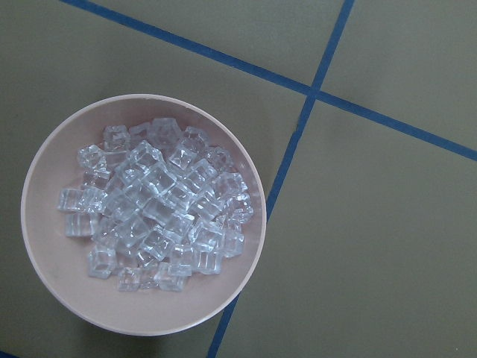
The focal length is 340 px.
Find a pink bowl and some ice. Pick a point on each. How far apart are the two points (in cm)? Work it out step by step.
Pink bowl: pixel (147, 312), depth ≈ 32.2 cm
Ice: pixel (80, 224), depth ≈ 32.9 cm
Gap across the image ≈ 10.6 cm
Depth gap = 32.9 - 32.2 = 0.7 cm
Total distance = sqrt(gap across the image^2 + depth gap^2) = sqrt(10.6^2 + 0.7^2) = 10.6 cm
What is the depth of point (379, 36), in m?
0.366
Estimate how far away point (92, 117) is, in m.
0.291
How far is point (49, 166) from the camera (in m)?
0.296
